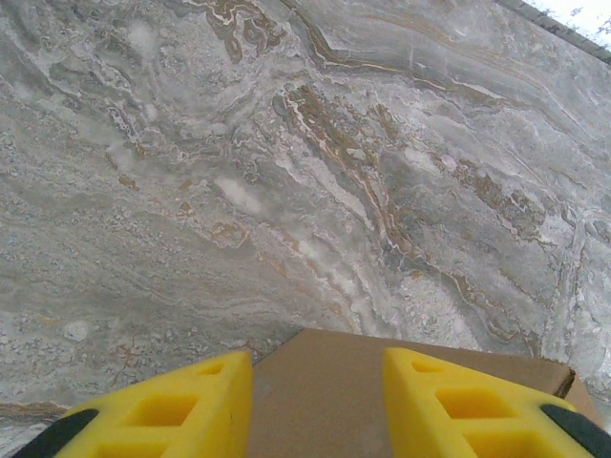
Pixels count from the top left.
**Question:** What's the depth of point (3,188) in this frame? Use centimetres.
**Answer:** 18.5 cm

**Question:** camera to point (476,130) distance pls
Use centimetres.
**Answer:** 34.3 cm

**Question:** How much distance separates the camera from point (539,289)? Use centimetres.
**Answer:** 34.8 cm

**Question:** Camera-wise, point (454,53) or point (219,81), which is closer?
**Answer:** point (219,81)

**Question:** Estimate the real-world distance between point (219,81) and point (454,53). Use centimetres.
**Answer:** 23.1 cm

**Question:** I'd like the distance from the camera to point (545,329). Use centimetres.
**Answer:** 34.3 cm

